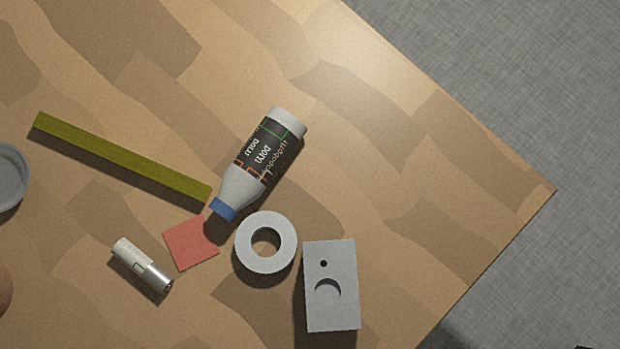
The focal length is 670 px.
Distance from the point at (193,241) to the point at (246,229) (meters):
0.062
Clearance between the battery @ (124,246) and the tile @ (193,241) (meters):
0.010
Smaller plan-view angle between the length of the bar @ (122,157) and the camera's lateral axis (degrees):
24
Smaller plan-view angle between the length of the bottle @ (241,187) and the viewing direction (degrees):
39
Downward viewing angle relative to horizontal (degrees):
80
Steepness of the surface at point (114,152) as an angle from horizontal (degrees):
0
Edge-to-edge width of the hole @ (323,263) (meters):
0.007
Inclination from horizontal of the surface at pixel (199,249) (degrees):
0
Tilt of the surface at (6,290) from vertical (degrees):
5
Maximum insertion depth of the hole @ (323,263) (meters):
0.012
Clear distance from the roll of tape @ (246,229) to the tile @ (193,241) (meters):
0.019
